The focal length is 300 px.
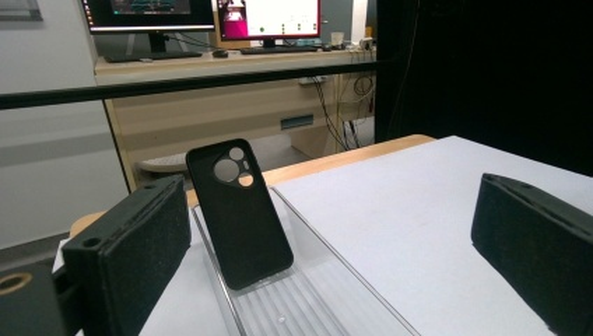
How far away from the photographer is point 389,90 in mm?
1600

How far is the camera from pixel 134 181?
1.426m

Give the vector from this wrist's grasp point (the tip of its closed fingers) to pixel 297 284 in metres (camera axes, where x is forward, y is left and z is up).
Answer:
(0.210, 0.010, -0.118)

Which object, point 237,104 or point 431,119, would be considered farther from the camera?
point 431,119

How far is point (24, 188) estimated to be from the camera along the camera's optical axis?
3.934 ft

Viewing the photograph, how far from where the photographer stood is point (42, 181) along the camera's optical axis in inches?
48.02

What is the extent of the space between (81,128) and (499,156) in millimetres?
1432

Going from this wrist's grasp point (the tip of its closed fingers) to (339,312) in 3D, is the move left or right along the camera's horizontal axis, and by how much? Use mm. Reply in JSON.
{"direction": "right", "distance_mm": 31}

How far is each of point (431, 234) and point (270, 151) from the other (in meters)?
1.972

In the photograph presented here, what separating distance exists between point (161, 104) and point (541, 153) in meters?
1.666

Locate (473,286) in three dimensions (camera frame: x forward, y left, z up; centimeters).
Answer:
(31.9, -18.6, -12.6)

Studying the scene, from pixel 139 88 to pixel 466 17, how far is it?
1456mm

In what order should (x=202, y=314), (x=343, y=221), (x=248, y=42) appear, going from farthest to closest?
(x=248, y=42) → (x=343, y=221) → (x=202, y=314)

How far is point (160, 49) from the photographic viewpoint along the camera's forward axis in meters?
1.718

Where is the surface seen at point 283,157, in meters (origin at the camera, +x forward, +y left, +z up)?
(2.232, 0.104, 0.075)

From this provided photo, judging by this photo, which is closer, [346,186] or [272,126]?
[346,186]

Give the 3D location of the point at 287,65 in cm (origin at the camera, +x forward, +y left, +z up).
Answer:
(154.9, 5.1, 52.4)

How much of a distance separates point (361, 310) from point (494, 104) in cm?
150.1

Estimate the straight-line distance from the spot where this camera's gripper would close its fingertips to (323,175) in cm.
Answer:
45.1

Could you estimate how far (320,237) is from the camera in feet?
0.926

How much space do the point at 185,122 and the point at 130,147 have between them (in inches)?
10.48

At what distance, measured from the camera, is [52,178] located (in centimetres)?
123.3

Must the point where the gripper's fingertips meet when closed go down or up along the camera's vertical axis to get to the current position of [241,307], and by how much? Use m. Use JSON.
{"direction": "down", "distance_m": 0.131}

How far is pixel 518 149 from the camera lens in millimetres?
1354

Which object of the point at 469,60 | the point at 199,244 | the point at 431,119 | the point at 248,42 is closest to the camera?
the point at 199,244

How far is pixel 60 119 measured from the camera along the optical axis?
3.862 feet

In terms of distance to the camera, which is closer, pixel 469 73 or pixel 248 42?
pixel 469 73
